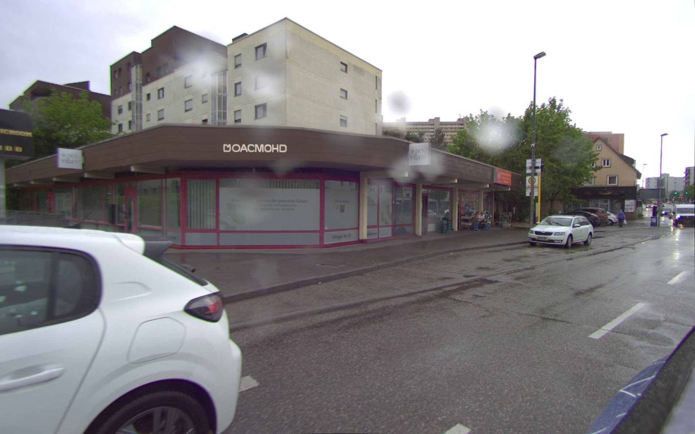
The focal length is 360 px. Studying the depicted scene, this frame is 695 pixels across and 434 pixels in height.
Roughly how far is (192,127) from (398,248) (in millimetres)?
8020

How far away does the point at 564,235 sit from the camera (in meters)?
16.3

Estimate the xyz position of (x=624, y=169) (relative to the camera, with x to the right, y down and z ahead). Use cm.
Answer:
(4343, -652, 5543)

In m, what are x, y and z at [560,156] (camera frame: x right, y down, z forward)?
(19.03, -4.75, 31.46)

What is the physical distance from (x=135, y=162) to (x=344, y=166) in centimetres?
739

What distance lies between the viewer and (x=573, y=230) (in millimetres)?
16506

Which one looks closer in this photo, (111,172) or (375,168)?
(375,168)

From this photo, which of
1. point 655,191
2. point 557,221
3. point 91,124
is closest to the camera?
point 557,221

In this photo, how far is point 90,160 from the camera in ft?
50.5

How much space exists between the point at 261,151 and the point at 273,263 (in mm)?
4040

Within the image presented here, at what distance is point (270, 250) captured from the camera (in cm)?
1252

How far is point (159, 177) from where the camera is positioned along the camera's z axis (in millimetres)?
13996

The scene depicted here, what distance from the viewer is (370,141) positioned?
1229cm

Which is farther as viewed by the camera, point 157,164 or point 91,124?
point 91,124

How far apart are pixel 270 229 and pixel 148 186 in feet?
19.6

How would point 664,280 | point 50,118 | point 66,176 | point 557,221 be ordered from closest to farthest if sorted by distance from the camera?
point 664,280 → point 557,221 → point 66,176 → point 50,118

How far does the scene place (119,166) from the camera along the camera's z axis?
46.1 feet

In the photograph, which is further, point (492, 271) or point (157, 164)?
point (157, 164)

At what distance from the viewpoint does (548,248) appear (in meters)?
15.7

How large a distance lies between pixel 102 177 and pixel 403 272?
14.9 metres

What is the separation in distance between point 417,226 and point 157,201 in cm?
1246

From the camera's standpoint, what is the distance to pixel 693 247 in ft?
57.2

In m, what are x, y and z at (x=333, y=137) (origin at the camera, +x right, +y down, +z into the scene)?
(-0.32, -2.42, 12.09)
